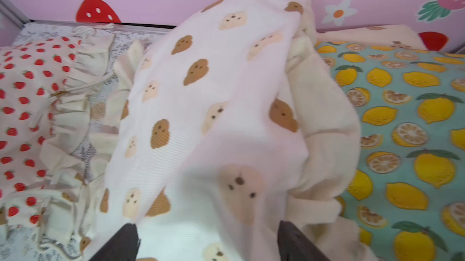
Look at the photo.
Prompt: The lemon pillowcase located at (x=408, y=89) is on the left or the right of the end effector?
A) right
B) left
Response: A

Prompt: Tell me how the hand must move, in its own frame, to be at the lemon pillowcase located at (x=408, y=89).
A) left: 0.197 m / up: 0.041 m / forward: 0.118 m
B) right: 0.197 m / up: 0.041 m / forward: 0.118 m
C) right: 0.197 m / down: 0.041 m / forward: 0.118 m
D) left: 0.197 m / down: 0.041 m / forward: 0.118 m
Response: B

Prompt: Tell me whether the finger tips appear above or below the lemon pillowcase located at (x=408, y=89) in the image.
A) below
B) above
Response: A

